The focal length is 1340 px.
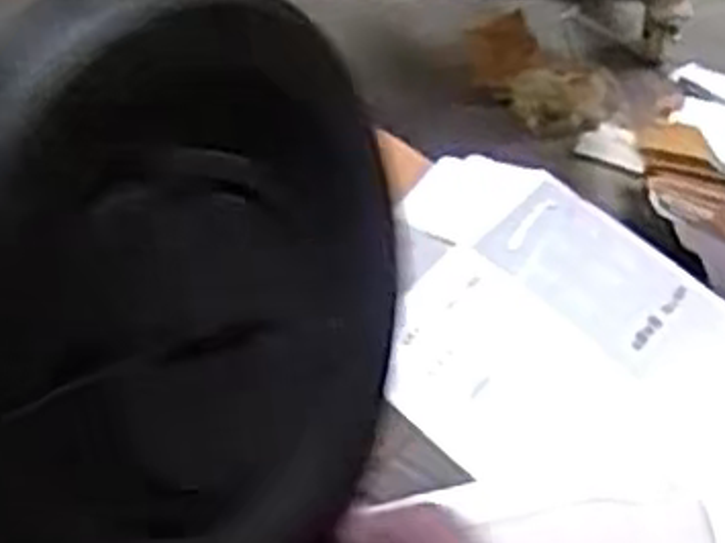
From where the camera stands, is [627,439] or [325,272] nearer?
[325,272]

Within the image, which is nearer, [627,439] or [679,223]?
[627,439]

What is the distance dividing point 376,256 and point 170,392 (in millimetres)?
59

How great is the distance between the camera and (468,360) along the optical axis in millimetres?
1010

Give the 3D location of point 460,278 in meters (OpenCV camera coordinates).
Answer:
(0.077, 0.006, 1.040)

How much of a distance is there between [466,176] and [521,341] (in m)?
0.187

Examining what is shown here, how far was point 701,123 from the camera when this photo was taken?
1.536 m

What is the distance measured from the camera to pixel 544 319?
1.024 meters

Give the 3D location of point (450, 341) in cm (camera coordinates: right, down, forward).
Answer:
(6.7, 5.4, 101.9)

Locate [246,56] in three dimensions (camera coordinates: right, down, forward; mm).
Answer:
(-22, -41, 257)

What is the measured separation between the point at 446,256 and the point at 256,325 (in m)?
0.791

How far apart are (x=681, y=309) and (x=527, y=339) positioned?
15.2 centimetres

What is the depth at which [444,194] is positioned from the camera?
3.675 ft

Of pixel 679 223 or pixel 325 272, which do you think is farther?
pixel 679 223

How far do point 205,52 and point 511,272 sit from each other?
2.755ft

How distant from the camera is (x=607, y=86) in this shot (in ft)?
5.729

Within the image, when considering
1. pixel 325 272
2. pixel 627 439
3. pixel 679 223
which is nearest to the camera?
pixel 325 272

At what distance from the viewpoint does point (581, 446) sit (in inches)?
36.99

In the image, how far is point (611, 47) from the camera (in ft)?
6.588

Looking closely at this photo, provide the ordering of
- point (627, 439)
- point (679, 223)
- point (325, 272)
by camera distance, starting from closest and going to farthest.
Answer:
point (325, 272) < point (627, 439) < point (679, 223)

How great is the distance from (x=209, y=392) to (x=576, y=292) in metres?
0.831

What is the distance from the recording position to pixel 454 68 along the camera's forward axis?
6.047 feet

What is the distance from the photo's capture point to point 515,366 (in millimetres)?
999
